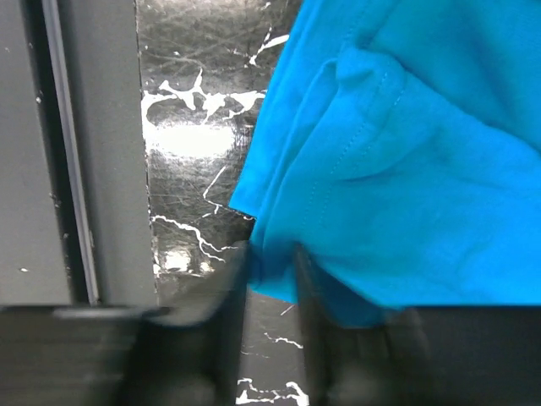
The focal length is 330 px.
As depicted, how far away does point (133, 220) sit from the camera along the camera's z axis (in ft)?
0.505

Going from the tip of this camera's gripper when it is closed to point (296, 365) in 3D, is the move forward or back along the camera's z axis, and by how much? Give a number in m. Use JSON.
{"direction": "forward", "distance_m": 0.028}

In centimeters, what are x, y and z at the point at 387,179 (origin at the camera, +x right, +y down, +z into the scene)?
(4.6, -1.1, 13.4)

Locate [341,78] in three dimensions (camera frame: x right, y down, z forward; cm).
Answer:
(2.5, -4.6, 11.9)

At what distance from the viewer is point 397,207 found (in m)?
0.139

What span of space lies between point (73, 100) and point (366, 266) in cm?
14.5

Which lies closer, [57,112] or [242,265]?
[242,265]

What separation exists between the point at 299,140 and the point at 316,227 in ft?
0.122

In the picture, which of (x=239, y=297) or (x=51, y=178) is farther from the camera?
(x=51, y=178)

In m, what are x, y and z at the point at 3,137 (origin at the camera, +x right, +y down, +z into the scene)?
(-0.117, -0.030, 0.141)

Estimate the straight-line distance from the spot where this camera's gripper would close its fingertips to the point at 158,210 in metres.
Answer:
0.054

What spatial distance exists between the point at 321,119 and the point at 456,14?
0.058m

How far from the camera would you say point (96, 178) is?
14.9 centimetres

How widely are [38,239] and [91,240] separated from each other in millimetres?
24

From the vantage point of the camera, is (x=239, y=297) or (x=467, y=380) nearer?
(x=467, y=380)

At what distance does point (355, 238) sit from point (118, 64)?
0.122m

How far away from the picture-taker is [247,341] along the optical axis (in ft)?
0.568

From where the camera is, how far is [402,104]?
0.389 ft

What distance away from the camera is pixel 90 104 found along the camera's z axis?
0.139 metres

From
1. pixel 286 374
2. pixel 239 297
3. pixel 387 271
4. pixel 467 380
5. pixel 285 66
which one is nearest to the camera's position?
pixel 467 380

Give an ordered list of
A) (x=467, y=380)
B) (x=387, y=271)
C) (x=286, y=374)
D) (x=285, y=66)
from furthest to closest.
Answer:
(x=286, y=374), (x=387, y=271), (x=285, y=66), (x=467, y=380)

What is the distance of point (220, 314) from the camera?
73 millimetres

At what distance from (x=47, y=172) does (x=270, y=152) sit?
10.1cm

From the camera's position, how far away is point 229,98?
0.136 meters

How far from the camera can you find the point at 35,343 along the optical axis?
1.25 inches

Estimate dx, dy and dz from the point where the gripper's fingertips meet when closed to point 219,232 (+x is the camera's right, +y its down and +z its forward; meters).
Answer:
(-0.024, -0.007, 0.005)

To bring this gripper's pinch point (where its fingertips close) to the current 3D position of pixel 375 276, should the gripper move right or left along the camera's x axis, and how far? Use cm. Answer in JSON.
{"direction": "right", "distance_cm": 4.7}
